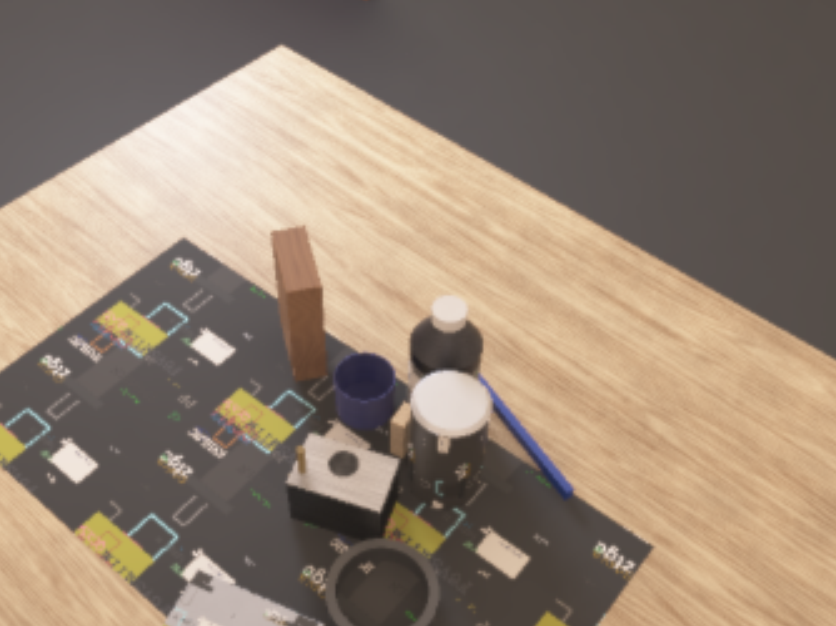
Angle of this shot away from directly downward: 41 degrees
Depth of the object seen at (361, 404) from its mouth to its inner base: 0.044 m
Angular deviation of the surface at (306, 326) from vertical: 0 degrees
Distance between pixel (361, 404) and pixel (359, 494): 0.106 m
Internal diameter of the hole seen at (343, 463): 0.027 m
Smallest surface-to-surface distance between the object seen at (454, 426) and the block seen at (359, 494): 0.011 m
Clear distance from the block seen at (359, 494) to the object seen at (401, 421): 0.038 m
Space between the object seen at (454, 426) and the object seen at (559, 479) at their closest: 0.049 m
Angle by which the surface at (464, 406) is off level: 0 degrees
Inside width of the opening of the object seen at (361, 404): 0.055 m
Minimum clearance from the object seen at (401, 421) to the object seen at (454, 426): 0.009 m
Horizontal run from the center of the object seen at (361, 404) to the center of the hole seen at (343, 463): 0.105 m
